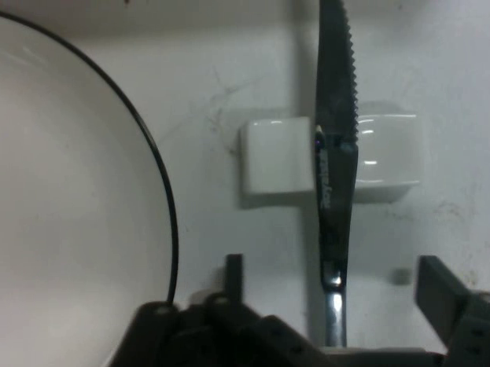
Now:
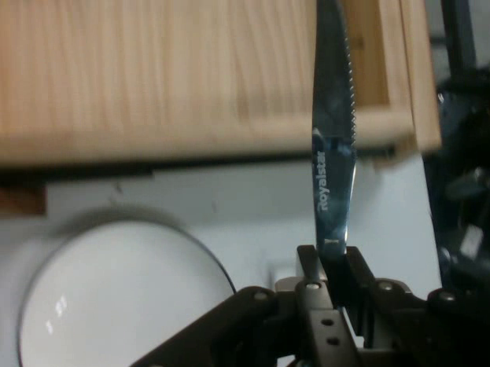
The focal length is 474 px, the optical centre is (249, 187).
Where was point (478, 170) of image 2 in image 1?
out of view
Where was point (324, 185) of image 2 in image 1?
moved
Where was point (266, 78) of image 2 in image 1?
out of view
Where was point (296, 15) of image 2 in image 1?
out of view
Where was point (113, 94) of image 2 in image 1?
out of view
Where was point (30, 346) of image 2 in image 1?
out of view
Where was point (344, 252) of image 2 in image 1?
on the gripper
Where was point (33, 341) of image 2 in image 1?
out of view
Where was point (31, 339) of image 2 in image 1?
out of view
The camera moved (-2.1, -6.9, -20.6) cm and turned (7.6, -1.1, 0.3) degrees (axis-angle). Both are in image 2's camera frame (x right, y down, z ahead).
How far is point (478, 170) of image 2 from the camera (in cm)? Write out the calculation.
Match in image 1: out of view, so can't triangulate
Depth ≈ 75.8 cm
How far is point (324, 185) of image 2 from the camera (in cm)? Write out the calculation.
Match in image 1: it moved, so can't triangulate
Depth ≈ 17.0 cm
